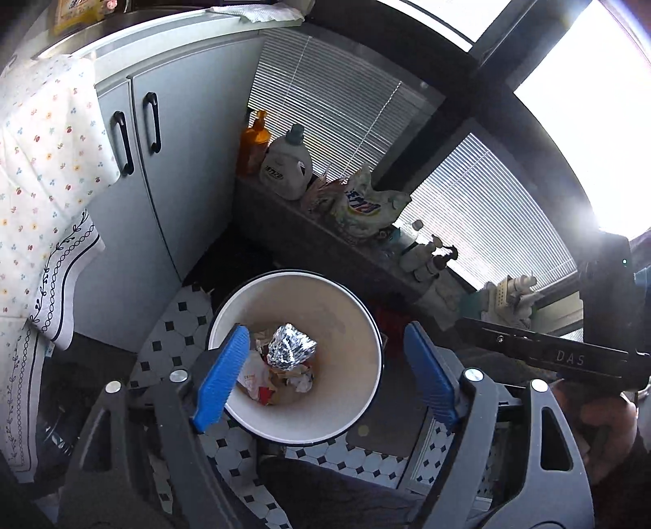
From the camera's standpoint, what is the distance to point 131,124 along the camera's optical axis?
9.74 inches

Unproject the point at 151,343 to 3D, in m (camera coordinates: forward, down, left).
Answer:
(0.766, 0.322, 0.675)

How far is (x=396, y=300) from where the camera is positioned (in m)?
0.958

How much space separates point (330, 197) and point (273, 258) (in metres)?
0.462

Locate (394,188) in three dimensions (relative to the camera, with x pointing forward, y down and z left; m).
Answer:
(0.737, -0.224, -0.216)

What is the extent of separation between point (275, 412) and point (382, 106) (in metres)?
0.747

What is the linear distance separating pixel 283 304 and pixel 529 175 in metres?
0.708

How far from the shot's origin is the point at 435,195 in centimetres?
69.5

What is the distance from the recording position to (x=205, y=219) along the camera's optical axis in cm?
74.8

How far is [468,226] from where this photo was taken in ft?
2.344

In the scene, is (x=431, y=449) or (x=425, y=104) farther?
(x=431, y=449)

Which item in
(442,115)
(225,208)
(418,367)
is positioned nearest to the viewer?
(418,367)

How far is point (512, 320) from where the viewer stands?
70.4cm

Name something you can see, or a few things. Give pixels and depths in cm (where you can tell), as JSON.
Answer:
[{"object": "crumpled foil ball", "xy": [290, 351]}, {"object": "flowered tablecloth", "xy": [40, 163]}, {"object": "white trash bin", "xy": [358, 322], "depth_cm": 37.5}]

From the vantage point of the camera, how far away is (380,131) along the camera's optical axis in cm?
62.0

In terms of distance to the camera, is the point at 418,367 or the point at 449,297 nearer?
the point at 418,367

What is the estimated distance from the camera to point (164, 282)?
0.694 metres
